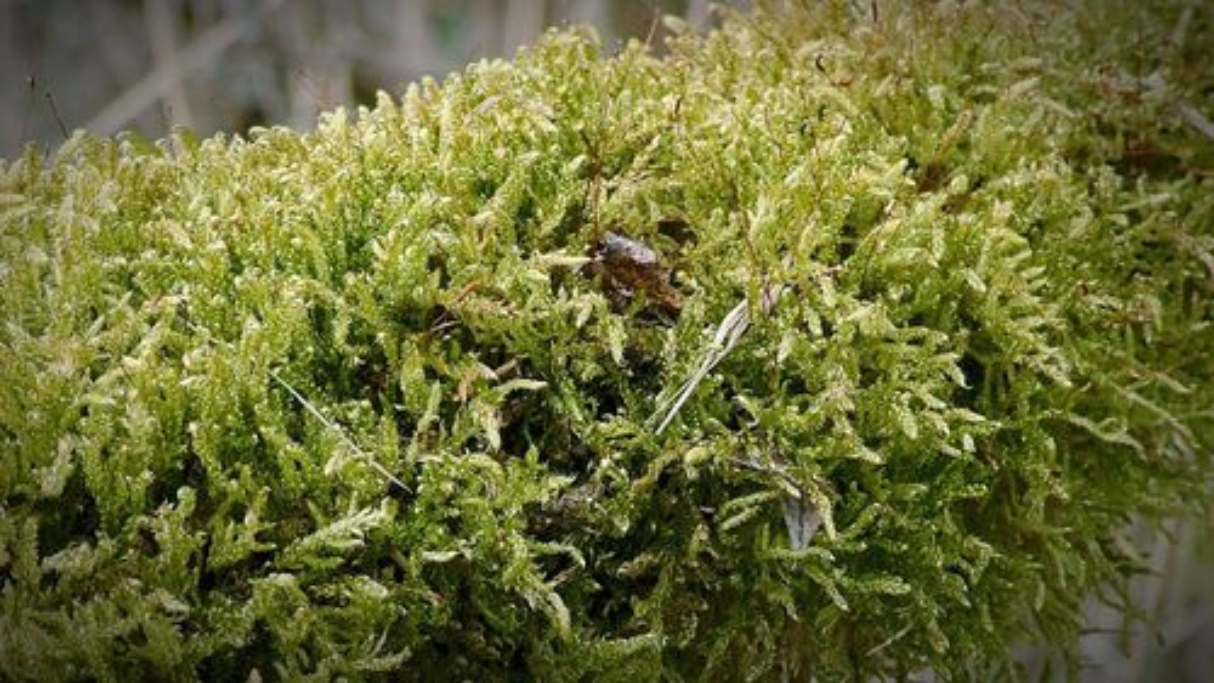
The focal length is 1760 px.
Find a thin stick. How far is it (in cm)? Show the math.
Pixel: (719, 348)
Opposite edges: (656, 431), (770, 288)
Apparent size = √((770 − 656)² + (431 − 288)²) = 183 px
Actual size ≈ 4.5 cm
Depth = focal length × actual size ÷ apparent size = 1760 × 4.5 ÷ 183 = 43.3 cm
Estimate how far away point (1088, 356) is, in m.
0.486
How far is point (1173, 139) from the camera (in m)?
0.545
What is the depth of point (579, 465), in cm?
42.2
